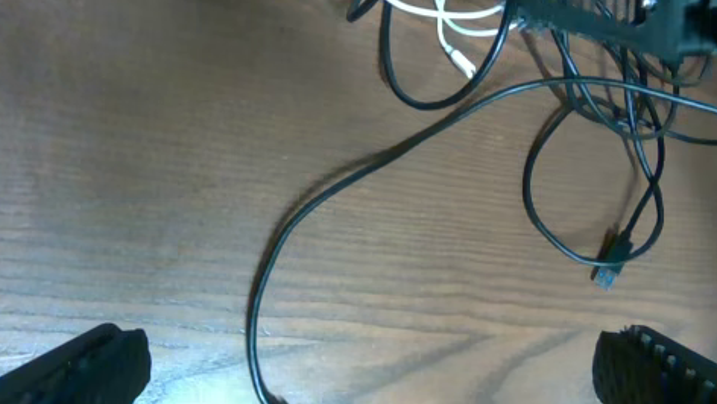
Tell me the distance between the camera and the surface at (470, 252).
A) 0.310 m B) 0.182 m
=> A
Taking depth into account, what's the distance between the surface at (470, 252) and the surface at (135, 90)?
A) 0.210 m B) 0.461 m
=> A
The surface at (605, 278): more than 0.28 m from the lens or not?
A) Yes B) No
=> A
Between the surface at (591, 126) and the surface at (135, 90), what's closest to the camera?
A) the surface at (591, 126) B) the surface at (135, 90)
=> B
